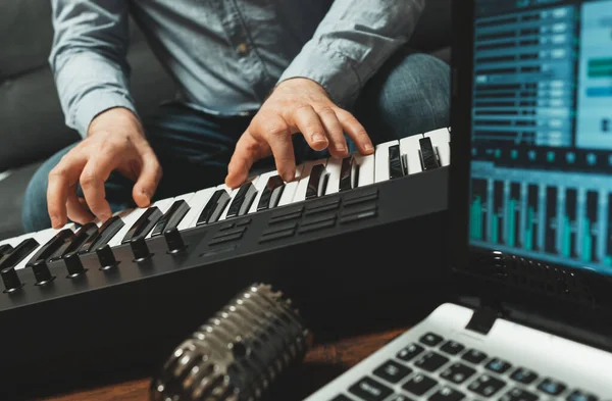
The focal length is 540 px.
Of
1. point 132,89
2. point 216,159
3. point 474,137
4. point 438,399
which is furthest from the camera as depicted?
point 132,89

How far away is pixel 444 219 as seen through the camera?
0.42m

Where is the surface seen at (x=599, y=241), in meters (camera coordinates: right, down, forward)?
(0.18, 0.02, 0.33)

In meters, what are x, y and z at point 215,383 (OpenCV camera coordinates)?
(-0.05, 0.11, 0.32)

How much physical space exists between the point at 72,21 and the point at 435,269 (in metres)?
0.88

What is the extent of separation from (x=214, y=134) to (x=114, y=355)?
560 mm

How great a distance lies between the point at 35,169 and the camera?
1.41 m

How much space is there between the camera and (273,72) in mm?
996

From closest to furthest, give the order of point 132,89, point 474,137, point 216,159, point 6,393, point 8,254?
1. point 474,137
2. point 6,393
3. point 8,254
4. point 216,159
5. point 132,89

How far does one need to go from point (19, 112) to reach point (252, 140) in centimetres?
113

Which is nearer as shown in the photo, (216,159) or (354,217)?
(354,217)

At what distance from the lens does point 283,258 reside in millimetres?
432

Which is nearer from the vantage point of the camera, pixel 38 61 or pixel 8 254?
pixel 8 254

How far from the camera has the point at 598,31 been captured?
31cm

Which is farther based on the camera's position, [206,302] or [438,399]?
[206,302]

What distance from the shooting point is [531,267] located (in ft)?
1.21

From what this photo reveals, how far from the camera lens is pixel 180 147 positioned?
96cm

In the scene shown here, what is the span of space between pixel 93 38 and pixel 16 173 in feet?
1.98

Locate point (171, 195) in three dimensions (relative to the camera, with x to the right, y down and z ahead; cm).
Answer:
(-23, -1, 94)

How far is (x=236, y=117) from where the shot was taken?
977 millimetres

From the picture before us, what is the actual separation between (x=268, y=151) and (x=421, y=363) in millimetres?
419

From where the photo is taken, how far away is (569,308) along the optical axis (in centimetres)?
35

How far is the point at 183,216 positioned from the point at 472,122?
35 cm
